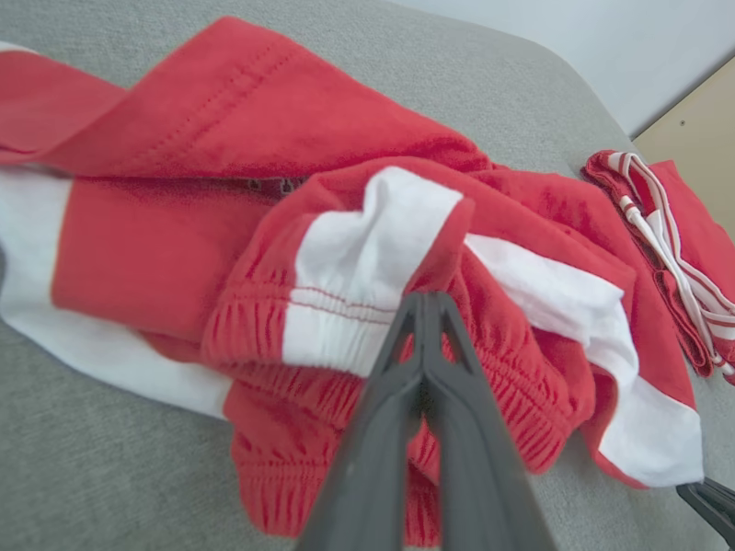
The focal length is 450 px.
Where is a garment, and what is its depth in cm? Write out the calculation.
Pixel: (221, 206)
Edge pixels: (188, 407), (348, 77)
Size in pixels = sqrt((348 - 188)^2 + (407 - 77)^2) = 367 px
True size: about 11.1 cm
Distance = focal length * true size / size in pixels = 450 * 11.1 / 367 = 13.6 cm
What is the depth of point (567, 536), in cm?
18.7
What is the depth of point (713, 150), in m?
1.231
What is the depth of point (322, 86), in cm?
13.9
